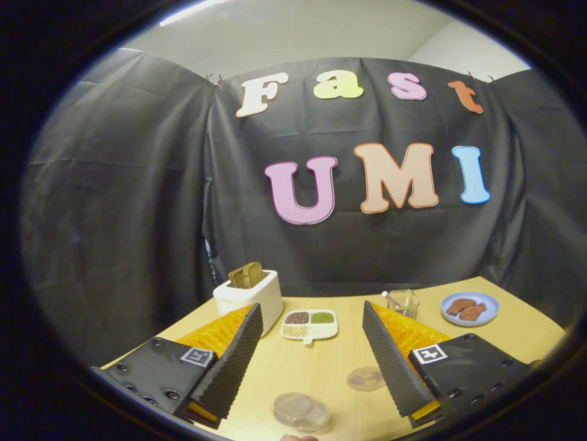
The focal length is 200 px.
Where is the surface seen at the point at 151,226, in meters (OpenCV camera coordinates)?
(-0.526, 0.020, 0.601)

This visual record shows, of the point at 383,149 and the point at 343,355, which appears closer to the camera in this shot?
the point at 343,355

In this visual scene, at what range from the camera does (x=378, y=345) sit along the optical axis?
93 mm

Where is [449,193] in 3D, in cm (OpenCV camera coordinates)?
(64.9, -13.9, 65.1)

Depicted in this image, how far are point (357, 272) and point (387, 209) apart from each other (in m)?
0.315

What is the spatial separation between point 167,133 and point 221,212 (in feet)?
1.590

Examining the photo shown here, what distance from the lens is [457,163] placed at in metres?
0.630

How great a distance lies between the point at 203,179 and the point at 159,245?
395 millimetres

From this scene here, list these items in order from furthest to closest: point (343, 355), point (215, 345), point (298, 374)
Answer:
point (343, 355) → point (298, 374) → point (215, 345)

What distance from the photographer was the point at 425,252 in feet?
2.267

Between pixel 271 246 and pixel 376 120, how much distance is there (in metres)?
0.758

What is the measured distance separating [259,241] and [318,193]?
1.092 ft

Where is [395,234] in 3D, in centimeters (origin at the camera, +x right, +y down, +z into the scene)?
(40.1, 6.0, 71.6)

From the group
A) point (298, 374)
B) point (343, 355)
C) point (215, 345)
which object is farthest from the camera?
point (343, 355)

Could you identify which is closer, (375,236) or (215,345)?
(215,345)

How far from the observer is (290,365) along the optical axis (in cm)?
32.4

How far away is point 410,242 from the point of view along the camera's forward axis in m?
0.704

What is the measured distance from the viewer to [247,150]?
816mm

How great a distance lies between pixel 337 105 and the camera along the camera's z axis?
0.721 metres

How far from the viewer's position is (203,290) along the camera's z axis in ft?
2.519

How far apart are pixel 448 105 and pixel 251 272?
1.202m

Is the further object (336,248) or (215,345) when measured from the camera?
(336,248)

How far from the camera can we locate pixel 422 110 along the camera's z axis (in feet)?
2.107
